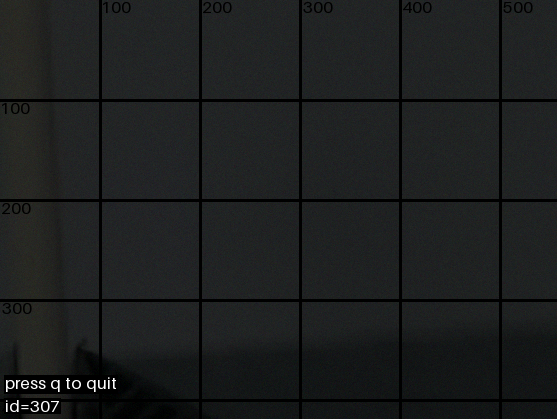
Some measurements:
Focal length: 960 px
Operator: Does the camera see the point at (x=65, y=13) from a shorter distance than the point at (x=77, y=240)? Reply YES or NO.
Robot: YES
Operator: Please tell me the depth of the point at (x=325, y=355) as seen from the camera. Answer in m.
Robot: ~0.519m
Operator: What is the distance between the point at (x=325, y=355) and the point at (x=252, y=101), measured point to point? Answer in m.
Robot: ~0.148m
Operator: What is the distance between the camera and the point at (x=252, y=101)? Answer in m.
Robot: ~0.452m
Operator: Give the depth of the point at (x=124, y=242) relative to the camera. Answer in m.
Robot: ~0.498m
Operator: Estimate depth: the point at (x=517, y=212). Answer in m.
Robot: ~0.506m
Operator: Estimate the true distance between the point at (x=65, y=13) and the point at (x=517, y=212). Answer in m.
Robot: ~0.245m
